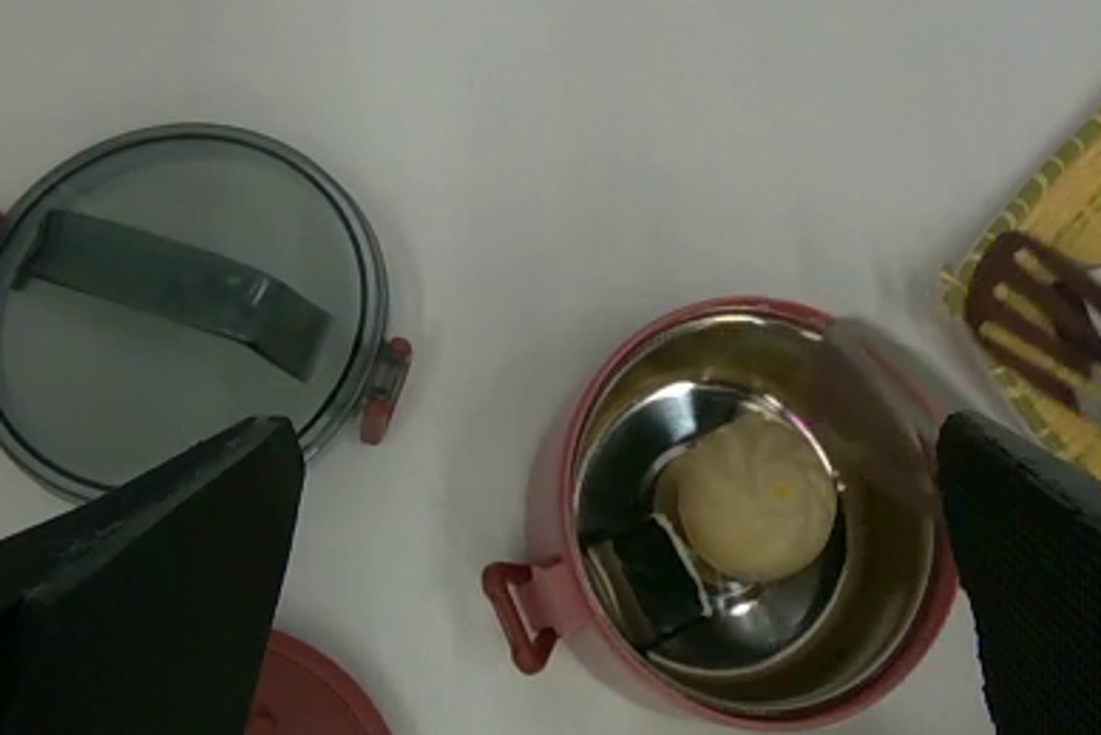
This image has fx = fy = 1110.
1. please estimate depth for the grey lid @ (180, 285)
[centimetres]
34.7 cm
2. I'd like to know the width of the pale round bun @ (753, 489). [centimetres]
5.7 cm
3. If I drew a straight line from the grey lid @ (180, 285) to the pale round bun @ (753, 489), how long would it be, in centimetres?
20.5 cm
